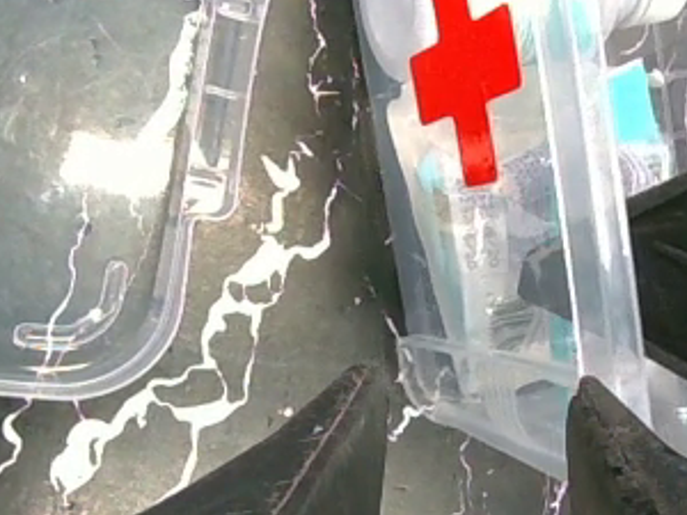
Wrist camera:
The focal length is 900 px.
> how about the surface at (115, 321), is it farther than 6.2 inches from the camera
yes
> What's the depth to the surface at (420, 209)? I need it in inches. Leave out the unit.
10.3
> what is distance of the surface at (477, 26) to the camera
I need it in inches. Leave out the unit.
8.5
